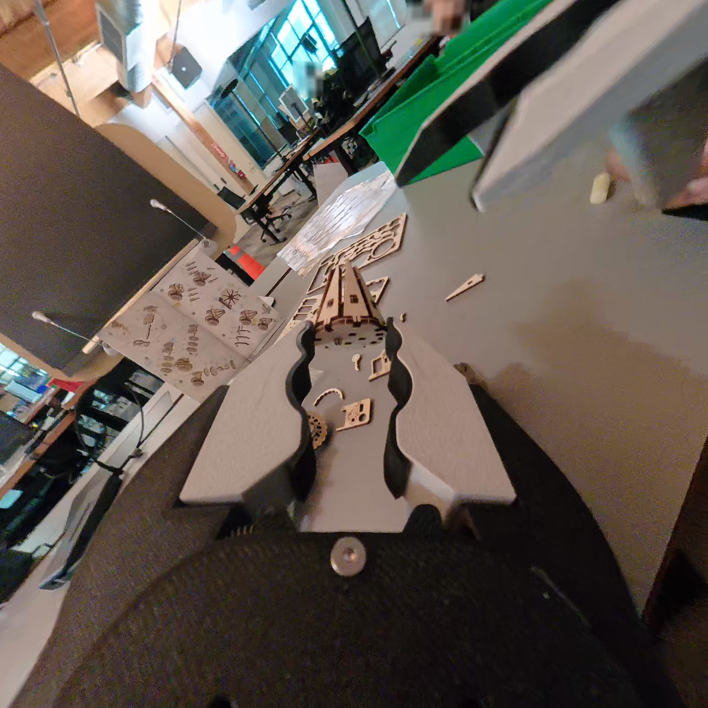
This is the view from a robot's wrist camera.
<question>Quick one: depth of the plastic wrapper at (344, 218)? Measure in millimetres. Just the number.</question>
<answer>592</answer>
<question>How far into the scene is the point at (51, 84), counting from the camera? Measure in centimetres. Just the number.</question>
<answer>397.4</answer>
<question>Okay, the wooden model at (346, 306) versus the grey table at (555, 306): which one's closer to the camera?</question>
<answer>wooden model</answer>
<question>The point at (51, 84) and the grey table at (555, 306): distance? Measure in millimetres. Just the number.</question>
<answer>6675</answer>
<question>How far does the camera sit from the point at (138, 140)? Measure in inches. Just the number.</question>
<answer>17.3</answer>
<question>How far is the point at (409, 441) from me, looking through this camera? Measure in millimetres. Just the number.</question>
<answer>75</answer>
